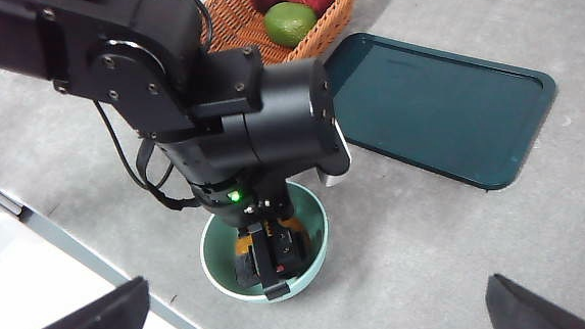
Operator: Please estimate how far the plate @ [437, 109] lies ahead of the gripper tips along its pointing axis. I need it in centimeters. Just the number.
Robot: 40.9
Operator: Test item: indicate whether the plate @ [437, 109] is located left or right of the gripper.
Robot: right
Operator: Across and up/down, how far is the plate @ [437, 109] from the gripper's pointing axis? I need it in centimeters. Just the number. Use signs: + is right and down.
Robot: [13.5, 4.3]
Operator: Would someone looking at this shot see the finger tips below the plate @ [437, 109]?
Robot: yes
